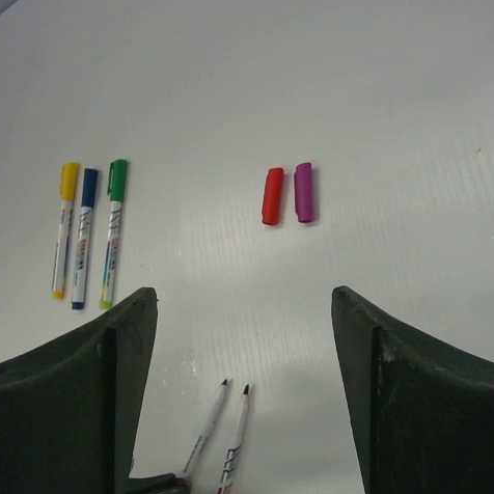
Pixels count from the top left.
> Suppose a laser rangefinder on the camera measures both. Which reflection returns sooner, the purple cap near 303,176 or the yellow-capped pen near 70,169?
the purple cap
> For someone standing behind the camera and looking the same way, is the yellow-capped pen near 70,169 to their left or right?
left
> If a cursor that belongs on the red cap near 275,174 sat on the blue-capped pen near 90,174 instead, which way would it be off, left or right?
left
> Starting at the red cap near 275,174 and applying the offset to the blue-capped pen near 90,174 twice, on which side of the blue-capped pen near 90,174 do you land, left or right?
left
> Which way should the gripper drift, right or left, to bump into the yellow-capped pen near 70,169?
left
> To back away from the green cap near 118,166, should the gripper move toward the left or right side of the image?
right
